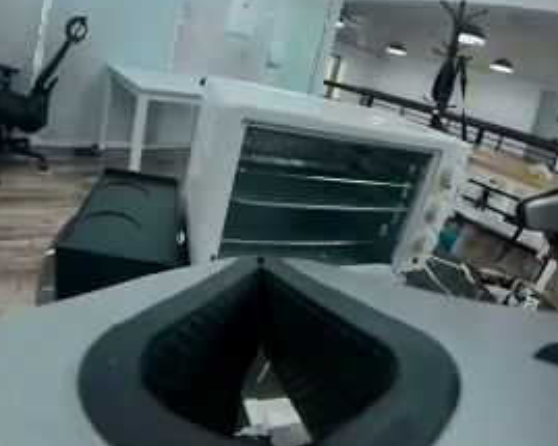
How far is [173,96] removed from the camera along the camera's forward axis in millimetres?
1654

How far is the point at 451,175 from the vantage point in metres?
0.482

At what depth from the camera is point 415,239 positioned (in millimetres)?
545

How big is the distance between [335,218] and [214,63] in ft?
8.786

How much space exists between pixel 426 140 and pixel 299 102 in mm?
202

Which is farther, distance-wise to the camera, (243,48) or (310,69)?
(310,69)

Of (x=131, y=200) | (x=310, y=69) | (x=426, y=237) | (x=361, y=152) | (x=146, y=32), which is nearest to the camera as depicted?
(x=131, y=200)

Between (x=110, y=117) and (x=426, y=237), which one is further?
(x=110, y=117)

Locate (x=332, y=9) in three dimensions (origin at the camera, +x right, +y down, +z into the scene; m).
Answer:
(0.743, -2.616, 3.270)

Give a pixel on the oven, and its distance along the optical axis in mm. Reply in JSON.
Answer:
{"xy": [320, 191], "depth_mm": 491}

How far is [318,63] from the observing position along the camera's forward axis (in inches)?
142.07

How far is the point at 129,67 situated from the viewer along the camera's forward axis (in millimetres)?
2130

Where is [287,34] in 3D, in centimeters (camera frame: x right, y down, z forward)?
(12.3, -209.1, 306.7)

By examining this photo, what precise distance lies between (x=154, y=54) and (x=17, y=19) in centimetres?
115.6

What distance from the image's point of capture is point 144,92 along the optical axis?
1.539 metres

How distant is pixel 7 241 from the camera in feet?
4.124

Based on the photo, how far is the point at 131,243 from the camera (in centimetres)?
38.1

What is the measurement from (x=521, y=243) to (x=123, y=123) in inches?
146.29
